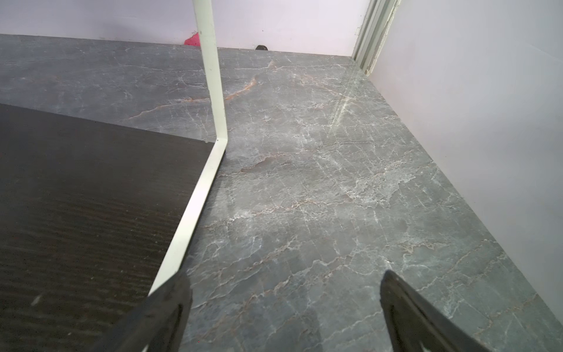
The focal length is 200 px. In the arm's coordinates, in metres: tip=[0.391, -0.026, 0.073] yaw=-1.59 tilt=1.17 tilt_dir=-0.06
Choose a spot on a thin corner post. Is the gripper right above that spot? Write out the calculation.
Thin corner post: pixel (213, 76)
Where the gripper would land: (274, 305)
Gap right in the picture ≈ -0.063 m
Gap up in the picture ≈ 0.139 m
Picture right, in the arm's axes = (cos(yaw), sin(yaw)) = (cos(-1.59), sin(-1.59)) = (-0.019, -1.000)
Picture up, in the arm's axes = (-sin(yaw), cos(yaw)) = (1.000, -0.019)
Move = gap right * picture right + gap up * picture up = -0.063 * (-0.019, -1.000) + 0.139 * (1.000, -0.019) = (0.140, 0.060) m
Goal = tip + move = (0.391, -0.026) + (0.140, 0.060) = (0.531, 0.034) m
Length of the move = sqrt(0.140^2 + 0.060^2) = 0.152 m
Lined up (within 0.02 m)? 0.152 >= 0.02, so no
